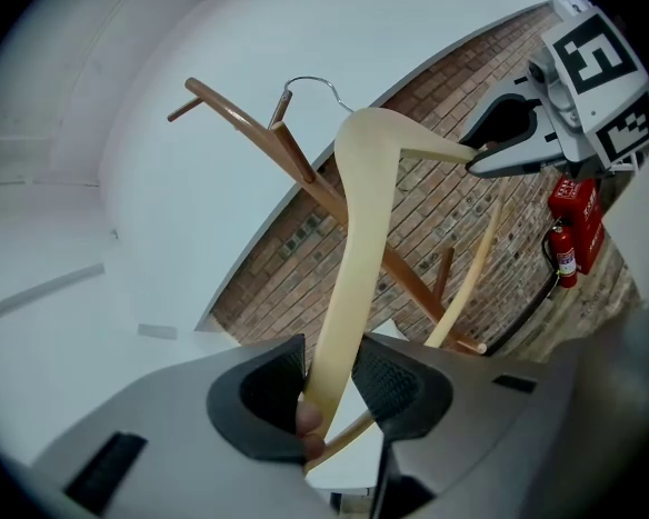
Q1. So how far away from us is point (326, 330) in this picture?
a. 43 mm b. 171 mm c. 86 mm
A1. c

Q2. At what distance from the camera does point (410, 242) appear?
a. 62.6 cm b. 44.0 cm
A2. a

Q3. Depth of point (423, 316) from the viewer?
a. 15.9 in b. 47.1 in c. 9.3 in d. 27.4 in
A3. d

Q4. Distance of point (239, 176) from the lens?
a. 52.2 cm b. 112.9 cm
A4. a

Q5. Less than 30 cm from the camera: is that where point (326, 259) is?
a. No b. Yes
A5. a

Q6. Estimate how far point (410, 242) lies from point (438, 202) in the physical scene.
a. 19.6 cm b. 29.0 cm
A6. a

